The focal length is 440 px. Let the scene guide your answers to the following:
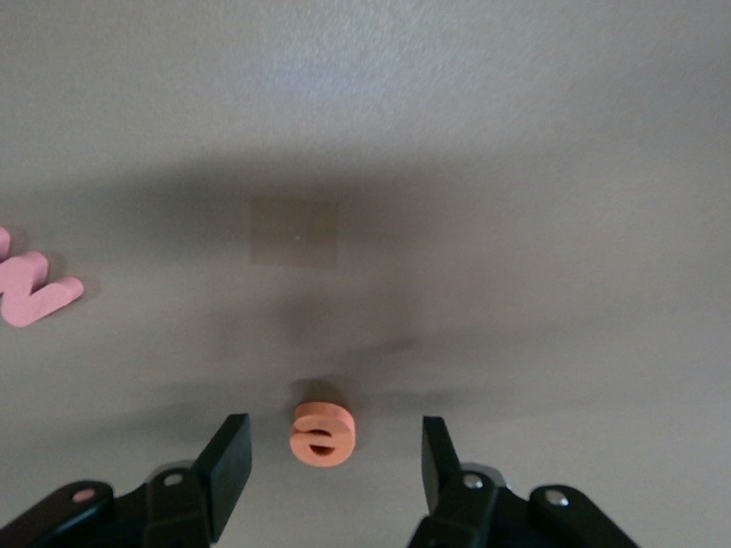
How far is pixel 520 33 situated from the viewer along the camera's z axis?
13.5 cm

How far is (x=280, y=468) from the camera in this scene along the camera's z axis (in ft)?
0.595

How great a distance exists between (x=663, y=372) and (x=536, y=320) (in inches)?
2.30

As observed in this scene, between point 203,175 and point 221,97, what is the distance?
0.082 ft

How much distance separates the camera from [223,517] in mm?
126

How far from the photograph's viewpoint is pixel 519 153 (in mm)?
146

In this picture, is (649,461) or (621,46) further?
(649,461)

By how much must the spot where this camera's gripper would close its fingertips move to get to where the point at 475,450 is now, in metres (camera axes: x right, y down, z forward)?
(0.055, 0.012, 0.017)

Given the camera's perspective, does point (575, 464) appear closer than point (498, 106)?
No

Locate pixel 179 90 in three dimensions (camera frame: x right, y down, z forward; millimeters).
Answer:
(-59, -58, 137)

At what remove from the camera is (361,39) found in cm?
13.4

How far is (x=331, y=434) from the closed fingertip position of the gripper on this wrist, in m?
0.004

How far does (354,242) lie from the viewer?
0.503ft

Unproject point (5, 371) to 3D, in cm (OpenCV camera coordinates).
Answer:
(-13.7, 3.6, 16.5)

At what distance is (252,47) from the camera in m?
0.134

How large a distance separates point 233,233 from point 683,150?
15.4 cm

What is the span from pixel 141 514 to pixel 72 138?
114 mm

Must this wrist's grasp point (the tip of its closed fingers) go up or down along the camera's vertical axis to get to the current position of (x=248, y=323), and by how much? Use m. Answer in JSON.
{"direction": "up", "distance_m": 0.042}

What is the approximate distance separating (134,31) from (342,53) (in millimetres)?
63

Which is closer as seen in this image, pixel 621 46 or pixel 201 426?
pixel 621 46

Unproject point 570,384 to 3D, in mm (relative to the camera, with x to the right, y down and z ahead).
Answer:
(80, 43, 173)

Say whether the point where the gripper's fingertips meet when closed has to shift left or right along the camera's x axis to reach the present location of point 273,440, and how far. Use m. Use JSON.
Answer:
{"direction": "left", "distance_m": 0.027}

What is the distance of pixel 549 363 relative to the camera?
0.170m

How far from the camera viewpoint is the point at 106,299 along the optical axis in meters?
0.157

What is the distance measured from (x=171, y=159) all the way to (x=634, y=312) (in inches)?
6.81
